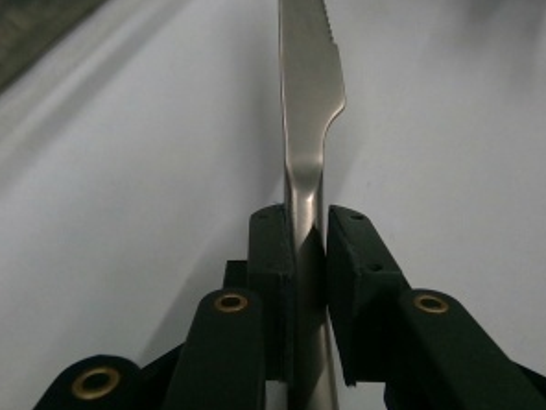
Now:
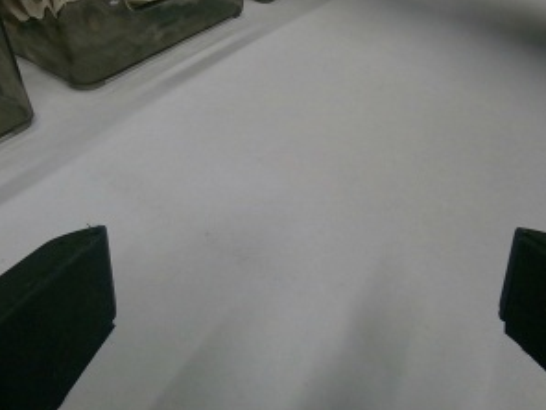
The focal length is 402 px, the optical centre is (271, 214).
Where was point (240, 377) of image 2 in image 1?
out of view
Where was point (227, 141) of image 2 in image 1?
[134, 246]
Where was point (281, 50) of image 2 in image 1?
[205, 36]
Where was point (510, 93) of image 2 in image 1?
[535, 55]
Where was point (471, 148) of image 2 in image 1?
[493, 177]
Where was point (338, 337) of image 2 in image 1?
out of view
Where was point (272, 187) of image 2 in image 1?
hidden
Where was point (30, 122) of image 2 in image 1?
out of view
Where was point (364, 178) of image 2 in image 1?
hidden
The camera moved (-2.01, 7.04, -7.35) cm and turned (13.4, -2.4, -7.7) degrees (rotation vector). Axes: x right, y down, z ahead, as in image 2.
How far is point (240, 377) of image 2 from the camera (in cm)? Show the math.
Match in image 1: out of view, so can't triangulate
Estimated depth ≈ 12.5 cm
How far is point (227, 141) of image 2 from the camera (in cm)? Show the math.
Match in image 1: (134, 246)
Lens distortion: small
Without the rotation = (134, 246) rotated by (-13.4, 2.4, 7.7) degrees = (138, 324)
Disparity in y = 324 − 141 = 183 px
Pixels from centre = 324 − 214 = 110 px
Depth = (focal length × move down − pixels from centre × move ahead) ÷ disparity = (402 × 7.04 − 110 × (-7.35)) ÷ 183 = (2830.08 − (-808.5)) ÷ 183 = 3638.58 ÷ 183 = 19.9 cm
